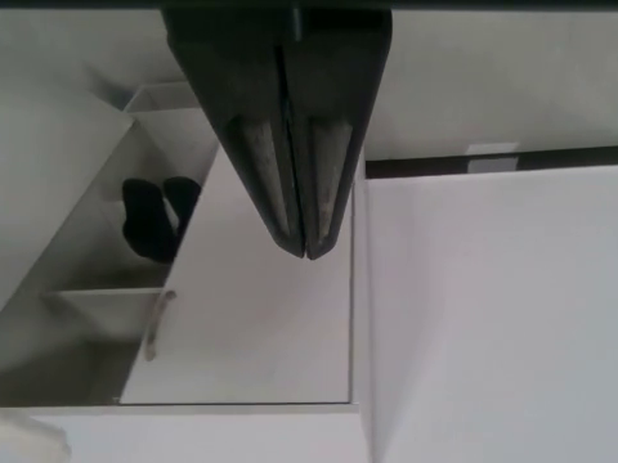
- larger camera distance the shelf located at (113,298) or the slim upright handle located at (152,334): shelf
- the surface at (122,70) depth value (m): 1.068
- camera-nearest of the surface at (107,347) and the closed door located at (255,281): closed door located at (255,281)
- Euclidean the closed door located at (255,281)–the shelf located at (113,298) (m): 0.285
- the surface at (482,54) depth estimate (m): 0.900
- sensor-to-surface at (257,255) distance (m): 0.631
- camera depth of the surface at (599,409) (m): 0.602
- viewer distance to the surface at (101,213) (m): 0.879
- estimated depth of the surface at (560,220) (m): 0.869
